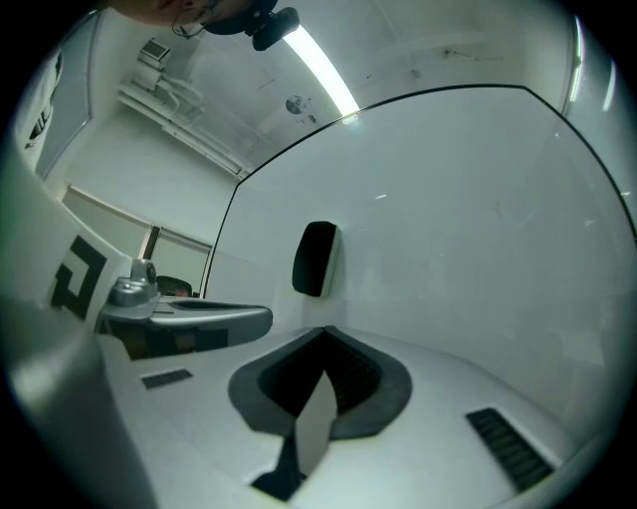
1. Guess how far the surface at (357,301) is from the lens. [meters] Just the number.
0.193
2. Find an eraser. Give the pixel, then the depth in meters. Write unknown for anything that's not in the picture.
(317,258), 0.215 m
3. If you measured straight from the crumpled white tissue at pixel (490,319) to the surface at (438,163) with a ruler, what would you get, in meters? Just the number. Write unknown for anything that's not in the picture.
unknown
